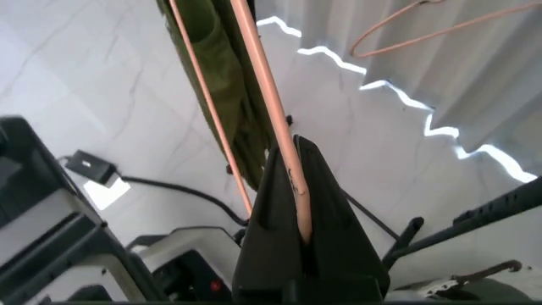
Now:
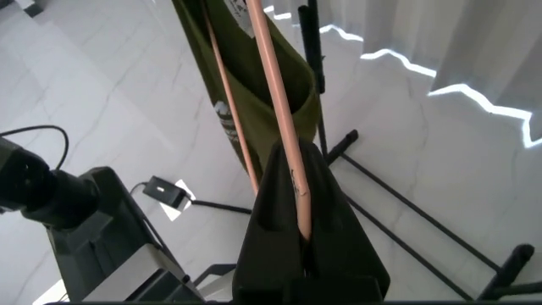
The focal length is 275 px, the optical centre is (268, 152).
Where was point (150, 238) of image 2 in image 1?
[65, 184]
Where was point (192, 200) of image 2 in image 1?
[123, 176]
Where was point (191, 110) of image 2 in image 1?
[127, 85]
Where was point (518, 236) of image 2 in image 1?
[414, 211]
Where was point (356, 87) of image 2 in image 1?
[294, 77]
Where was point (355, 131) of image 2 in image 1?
[290, 117]
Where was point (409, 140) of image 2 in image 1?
[336, 127]
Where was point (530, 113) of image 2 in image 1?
[431, 111]
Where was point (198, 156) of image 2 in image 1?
[132, 132]
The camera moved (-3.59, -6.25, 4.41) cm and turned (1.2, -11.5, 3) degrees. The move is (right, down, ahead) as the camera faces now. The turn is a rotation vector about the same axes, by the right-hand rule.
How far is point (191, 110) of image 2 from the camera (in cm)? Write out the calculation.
Match in image 1: (127, 85)
Lens distortion: small
With the camera's turn undone = (127, 85) rotated by (-1.2, 11.5, -3) degrees = (189, 101)
Disparity in y = 101 - 110 = -9 px, too small to triangulate
Depth: about 161.0 cm
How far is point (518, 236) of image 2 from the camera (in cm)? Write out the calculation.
Match in image 1: (414, 211)
Lens distortion: too large to triangulate
Depth: about 90.8 cm
